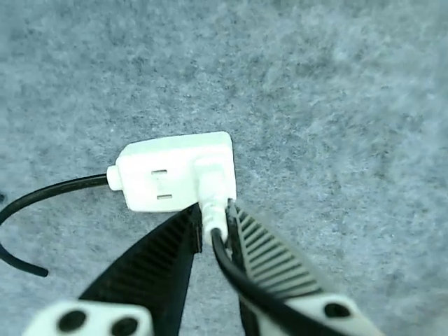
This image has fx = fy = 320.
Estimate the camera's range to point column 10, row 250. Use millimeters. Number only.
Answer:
164
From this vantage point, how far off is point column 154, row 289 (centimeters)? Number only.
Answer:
8.7
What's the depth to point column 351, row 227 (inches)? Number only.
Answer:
4.6
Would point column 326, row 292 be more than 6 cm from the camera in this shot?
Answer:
Yep
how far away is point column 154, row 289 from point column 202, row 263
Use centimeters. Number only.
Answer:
6.0
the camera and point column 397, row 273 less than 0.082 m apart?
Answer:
Nope
